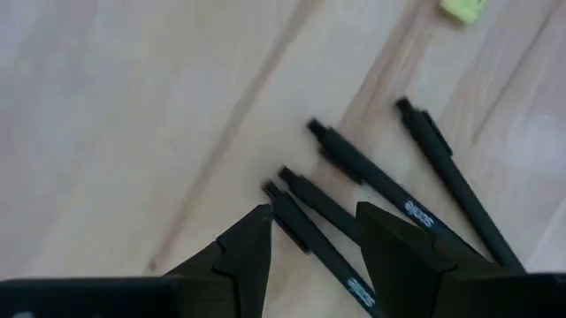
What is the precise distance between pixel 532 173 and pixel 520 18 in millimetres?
85

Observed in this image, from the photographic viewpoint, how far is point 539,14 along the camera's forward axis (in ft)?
0.50

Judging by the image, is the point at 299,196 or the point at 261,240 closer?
the point at 261,240

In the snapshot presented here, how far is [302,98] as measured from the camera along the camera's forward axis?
0.14 meters

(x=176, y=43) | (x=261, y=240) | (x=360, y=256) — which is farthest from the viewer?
(x=360, y=256)

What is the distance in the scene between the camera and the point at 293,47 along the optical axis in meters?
0.14

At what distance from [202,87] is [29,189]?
0.09 meters

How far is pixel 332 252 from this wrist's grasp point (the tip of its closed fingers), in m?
0.05

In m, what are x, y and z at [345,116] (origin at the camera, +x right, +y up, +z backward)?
(0.030, 0.023, -0.144)

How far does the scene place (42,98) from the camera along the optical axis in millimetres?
125

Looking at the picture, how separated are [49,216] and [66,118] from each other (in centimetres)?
4.6

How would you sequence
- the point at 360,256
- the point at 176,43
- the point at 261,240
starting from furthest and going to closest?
the point at 360,256
the point at 176,43
the point at 261,240

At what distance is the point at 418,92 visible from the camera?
0.484 feet

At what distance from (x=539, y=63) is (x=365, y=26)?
3.96 inches

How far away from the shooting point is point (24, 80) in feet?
0.41

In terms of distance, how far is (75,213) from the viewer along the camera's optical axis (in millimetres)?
131

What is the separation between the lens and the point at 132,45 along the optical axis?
12.8cm

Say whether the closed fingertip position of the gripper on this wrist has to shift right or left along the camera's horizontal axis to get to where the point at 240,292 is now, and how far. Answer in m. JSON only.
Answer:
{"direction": "left", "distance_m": 0.020}

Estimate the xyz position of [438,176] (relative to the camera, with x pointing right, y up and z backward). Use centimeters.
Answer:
(8.2, -0.8, -15.2)

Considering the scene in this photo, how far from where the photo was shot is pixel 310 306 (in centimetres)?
15.0

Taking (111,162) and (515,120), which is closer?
(111,162)

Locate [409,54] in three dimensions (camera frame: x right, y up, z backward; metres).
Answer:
(0.063, 0.055, -0.145)

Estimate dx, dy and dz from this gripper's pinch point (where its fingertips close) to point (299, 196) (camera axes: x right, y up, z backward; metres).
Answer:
(-0.003, 0.002, -0.032)

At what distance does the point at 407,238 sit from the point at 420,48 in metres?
0.11

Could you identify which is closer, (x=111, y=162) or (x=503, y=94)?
(x=111, y=162)

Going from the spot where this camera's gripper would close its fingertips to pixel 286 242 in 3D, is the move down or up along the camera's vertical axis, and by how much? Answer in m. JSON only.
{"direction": "down", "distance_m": 0.022}

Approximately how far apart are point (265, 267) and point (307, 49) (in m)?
0.10
